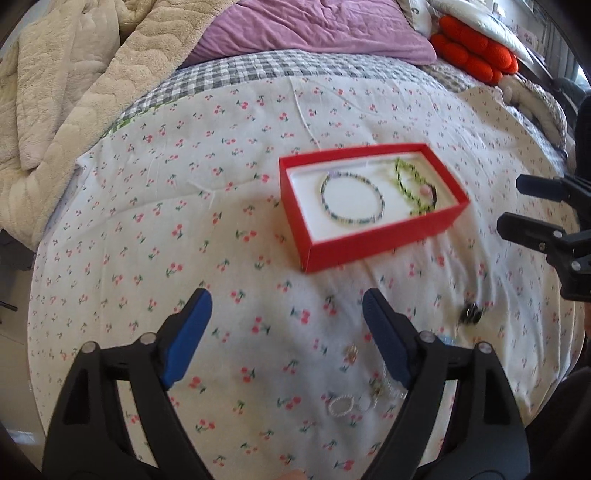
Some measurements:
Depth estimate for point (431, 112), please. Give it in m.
Approximately 0.33 meters.
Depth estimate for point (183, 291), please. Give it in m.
Approximately 0.18 meters.
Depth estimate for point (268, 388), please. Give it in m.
Approximately 0.15 meters.
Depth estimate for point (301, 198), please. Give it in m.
Approximately 0.20 meters.
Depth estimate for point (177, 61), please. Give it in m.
Approximately 0.34 meters.
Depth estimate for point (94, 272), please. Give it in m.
Approximately 0.20 meters.
